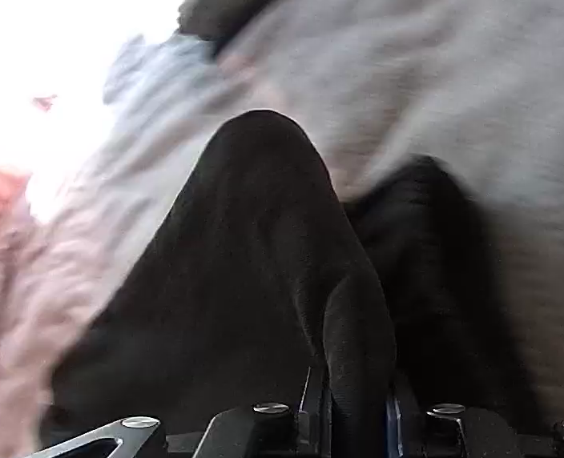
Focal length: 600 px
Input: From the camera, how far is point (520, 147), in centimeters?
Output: 22.4 centimeters.
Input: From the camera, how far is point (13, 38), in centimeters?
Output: 187.9 centimeters.
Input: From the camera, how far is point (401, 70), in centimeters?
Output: 32.8 centimeters.
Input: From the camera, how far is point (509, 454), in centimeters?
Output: 7.5 centimeters.
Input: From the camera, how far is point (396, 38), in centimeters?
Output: 34.8 centimeters.
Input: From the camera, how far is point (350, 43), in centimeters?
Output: 39.6 centimeters.
